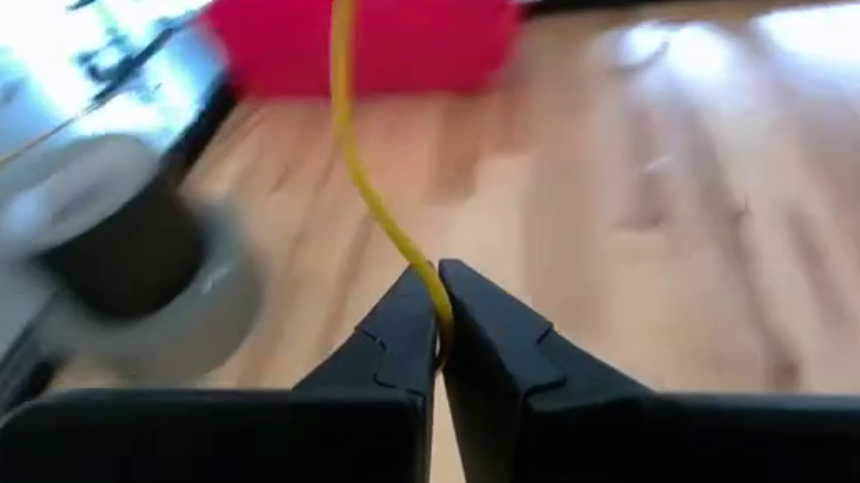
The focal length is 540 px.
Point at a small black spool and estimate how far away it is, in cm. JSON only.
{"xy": [102, 225], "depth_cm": 28.3}
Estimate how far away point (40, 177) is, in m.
0.337
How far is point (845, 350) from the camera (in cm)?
26.8
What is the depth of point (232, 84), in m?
0.600
